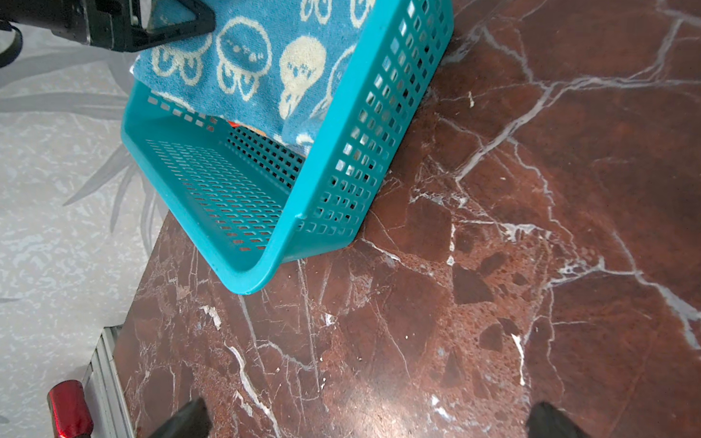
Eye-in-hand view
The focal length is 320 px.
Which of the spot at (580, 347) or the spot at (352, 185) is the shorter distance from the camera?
The spot at (580, 347) sits closer.

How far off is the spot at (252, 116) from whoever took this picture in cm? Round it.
31 cm.

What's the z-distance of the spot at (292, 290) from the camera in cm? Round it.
Looks like 32 cm.

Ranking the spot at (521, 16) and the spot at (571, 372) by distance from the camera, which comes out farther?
I think the spot at (521, 16).

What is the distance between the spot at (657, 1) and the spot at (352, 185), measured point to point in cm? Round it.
~20 cm

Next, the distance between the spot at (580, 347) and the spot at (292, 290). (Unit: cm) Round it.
About 24 cm apart.

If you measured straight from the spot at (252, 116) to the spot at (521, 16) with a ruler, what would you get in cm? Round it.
Just about 23 cm.

